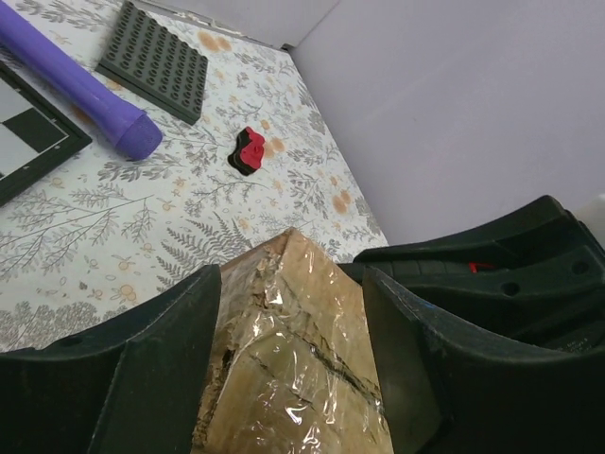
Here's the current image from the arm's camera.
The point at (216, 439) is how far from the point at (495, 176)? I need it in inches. approximately 27.5 in
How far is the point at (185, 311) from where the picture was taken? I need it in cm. approximately 10.4 cm
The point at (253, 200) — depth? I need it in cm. approximately 52.0 cm
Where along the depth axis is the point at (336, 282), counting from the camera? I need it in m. approximately 0.192 m
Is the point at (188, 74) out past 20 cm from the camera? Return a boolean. true
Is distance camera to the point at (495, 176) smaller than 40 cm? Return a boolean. false
